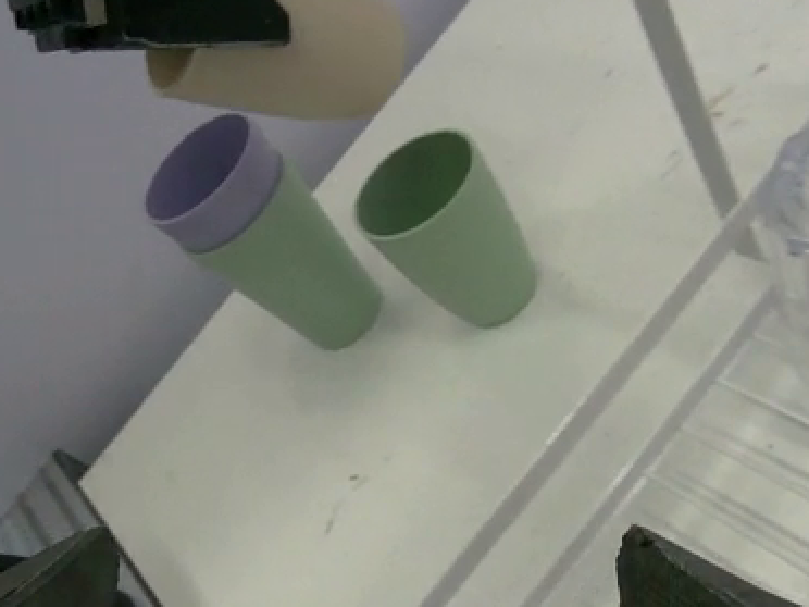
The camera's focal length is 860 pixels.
Suppose the tan cup at (340,66) doesn't move. Would the gripper need to move left to come in line with it?
1: No
2: Yes
2

On screen, must the tan-rimmed green cup at (422,240) move down or up to reach the tan cup at (340,66)?
1: down
2: up
2

Horizontally in the image, which side of the tan-rimmed green cup at (422,240) is the gripper on?
1: left
2: right
1

